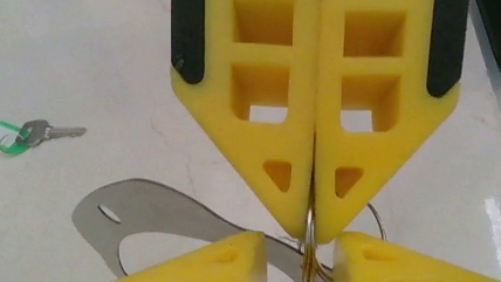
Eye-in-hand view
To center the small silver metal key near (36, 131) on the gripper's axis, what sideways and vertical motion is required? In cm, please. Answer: left: 20.6, down: 11.9
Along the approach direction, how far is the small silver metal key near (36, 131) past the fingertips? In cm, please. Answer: 23.8
